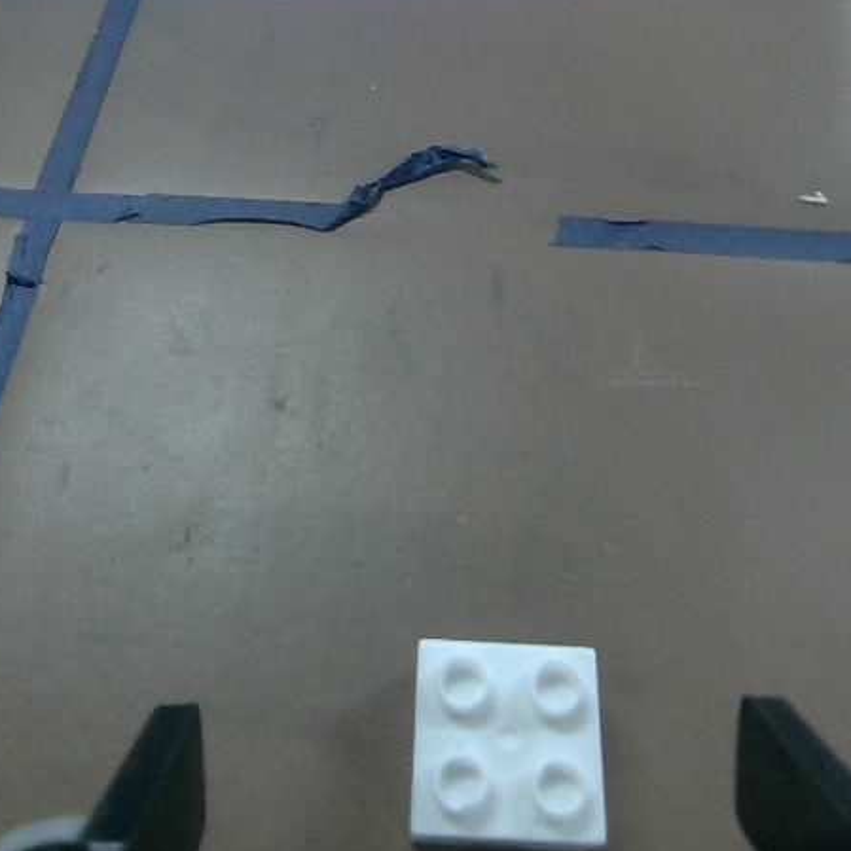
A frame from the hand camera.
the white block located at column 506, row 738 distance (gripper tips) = 1.3 centimeters.
